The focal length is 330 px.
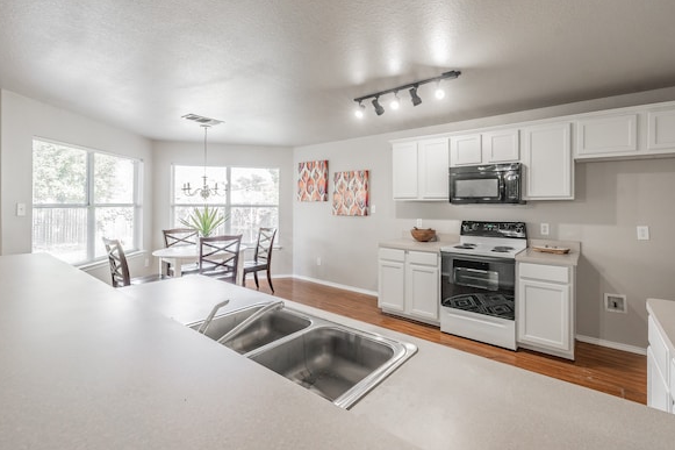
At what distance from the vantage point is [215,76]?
266 cm

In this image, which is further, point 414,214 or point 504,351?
point 414,214

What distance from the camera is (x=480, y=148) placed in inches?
131

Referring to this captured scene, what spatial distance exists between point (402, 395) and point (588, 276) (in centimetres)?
312

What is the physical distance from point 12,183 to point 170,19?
252 centimetres

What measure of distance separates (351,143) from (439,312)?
9.07ft

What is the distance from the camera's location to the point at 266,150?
220 inches

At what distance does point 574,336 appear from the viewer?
9.11 feet

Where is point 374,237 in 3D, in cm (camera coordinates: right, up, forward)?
(54, -19, 465)

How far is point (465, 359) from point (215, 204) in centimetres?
508

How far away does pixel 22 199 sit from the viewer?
323 centimetres

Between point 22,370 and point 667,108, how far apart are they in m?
3.77

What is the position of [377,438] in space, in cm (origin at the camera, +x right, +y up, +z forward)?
(5, -27, 41)

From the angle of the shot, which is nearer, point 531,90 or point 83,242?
point 531,90

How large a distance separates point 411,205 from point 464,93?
1.60 meters

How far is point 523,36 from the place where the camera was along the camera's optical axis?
6.43 ft

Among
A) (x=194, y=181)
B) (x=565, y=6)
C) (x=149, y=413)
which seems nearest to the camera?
(x=149, y=413)

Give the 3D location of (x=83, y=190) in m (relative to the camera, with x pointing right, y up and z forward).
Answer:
(-3.07, 0.42, 4.07)

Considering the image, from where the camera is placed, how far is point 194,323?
1304 millimetres

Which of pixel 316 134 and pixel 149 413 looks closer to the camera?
pixel 149 413

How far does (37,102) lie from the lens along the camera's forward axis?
133 inches

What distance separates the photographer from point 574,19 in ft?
5.82

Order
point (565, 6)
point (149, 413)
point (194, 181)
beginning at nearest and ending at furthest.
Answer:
point (149, 413), point (565, 6), point (194, 181)
